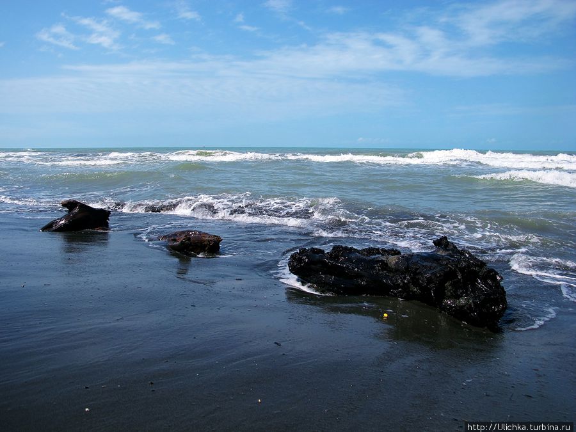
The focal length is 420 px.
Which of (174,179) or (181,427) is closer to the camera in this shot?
(181,427)

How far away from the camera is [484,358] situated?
3.69 meters

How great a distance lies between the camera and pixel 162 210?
41.7 ft

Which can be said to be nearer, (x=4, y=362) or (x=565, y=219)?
(x=4, y=362)

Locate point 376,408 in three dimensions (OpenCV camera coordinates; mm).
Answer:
(585, 1280, 2811)

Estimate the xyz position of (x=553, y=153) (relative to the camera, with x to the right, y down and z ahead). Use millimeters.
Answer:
(45563, -10746, 72500)

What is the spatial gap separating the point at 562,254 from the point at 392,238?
307cm

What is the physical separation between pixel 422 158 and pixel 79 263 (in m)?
35.7

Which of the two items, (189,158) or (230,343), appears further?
(189,158)

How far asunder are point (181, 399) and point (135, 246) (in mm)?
5522

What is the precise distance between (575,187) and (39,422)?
20.4 m

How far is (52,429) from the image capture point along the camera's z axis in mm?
2402

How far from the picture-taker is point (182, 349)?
11.4 feet

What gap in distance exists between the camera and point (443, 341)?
13.3 feet

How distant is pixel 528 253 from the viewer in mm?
7672

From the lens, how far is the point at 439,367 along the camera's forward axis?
3467mm

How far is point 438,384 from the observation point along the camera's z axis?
3.17 meters

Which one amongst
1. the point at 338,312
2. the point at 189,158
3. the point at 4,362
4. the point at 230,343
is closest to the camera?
the point at 4,362

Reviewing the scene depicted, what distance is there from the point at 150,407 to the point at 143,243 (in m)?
5.79

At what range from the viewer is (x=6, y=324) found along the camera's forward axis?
12.2 ft

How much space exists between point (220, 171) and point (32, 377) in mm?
21696

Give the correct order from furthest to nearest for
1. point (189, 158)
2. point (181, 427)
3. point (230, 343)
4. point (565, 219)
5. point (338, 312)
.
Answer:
1. point (189, 158)
2. point (565, 219)
3. point (338, 312)
4. point (230, 343)
5. point (181, 427)

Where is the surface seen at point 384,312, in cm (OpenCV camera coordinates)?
(109, 109, 478)
